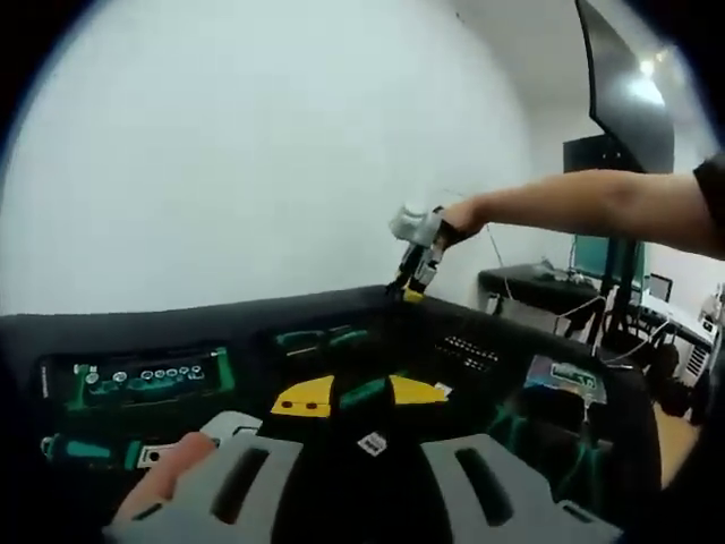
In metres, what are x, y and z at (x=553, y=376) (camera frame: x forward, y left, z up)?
(0.186, -0.207, -0.117)

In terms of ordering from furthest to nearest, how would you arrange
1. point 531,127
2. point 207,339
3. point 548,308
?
point 531,127 > point 548,308 > point 207,339

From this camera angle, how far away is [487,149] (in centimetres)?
91.9

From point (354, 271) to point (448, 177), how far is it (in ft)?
1.597

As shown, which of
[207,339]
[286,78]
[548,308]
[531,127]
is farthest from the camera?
[531,127]

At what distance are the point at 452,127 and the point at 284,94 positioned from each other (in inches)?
24.71

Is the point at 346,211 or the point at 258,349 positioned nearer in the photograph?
the point at 258,349

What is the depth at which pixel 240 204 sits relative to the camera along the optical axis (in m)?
0.396

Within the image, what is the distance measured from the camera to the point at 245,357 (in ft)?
0.657

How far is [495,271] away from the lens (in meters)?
1.144

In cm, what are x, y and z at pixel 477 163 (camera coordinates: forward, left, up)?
(87.7, -47.5, 46.2)

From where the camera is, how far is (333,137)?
0.486 meters

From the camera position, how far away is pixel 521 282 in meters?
0.957

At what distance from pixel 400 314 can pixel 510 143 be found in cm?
136.0

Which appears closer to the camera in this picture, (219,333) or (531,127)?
(219,333)

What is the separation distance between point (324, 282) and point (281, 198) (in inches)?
8.55

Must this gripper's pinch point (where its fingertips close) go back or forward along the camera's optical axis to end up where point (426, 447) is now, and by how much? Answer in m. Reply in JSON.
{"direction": "back", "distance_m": 0.072}

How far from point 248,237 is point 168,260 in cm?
16.9

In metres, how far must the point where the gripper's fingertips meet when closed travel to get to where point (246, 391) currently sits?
0.106

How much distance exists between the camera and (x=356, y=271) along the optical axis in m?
0.608

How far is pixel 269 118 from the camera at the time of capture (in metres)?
0.382

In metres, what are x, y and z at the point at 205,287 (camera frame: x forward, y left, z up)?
(0.379, 0.305, -0.030)

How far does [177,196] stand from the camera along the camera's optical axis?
1.013 ft

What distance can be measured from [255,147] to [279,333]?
35.4 centimetres

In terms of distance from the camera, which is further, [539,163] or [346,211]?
[539,163]

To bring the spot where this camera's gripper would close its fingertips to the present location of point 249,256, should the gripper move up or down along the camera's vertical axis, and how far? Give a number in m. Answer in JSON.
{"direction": "up", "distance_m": 0.079}

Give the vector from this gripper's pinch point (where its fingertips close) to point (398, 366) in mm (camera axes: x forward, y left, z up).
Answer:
(98, -33, -43)
